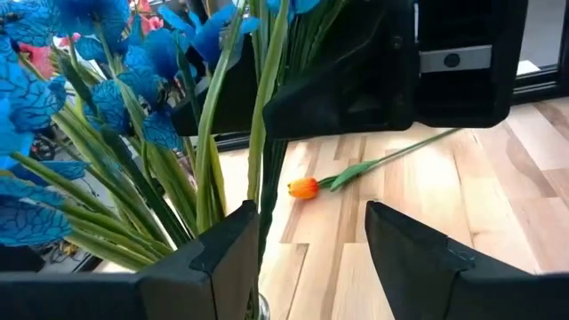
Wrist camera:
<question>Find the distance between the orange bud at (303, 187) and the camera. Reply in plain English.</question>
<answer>The orange bud at (303, 187) sits about 42.1 cm away.</answer>
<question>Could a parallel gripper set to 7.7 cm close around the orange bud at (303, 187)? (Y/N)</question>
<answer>Y.</answer>
